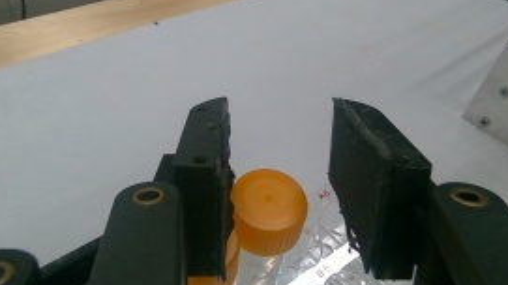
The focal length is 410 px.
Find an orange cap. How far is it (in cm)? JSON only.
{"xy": [268, 197], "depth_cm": 10.5}
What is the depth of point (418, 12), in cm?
45.7
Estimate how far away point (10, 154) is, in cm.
26.2
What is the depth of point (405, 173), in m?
0.076
